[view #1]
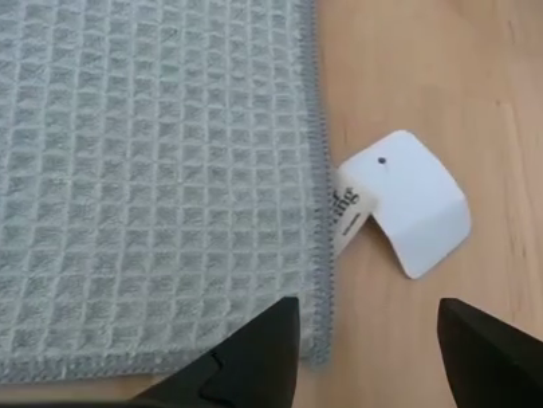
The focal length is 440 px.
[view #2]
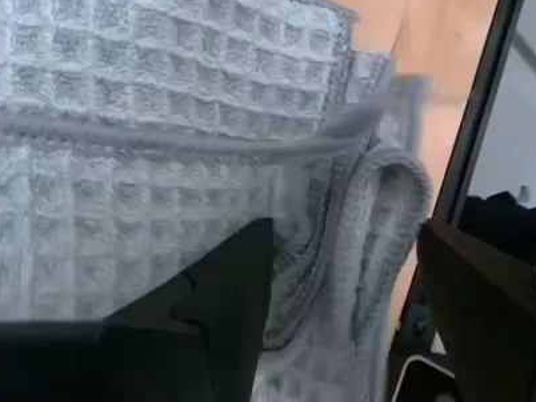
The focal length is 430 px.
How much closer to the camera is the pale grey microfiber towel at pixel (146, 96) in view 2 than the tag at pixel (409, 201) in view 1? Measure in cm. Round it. 6 cm.
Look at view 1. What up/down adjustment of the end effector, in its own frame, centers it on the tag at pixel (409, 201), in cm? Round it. 2 cm up.
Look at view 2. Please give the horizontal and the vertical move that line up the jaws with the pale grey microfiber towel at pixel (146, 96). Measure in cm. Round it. 4 cm left; 4 cm up.
